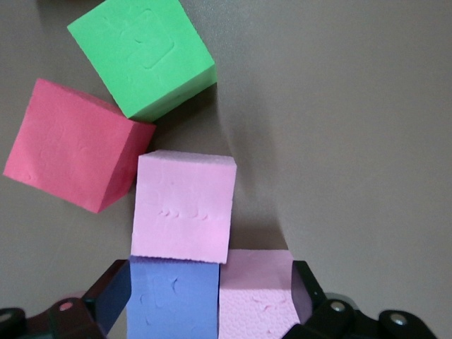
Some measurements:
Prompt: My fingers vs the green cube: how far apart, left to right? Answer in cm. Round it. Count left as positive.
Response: 4

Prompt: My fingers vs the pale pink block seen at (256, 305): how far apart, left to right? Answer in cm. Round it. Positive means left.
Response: -3

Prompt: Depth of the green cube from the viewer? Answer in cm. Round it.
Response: 15

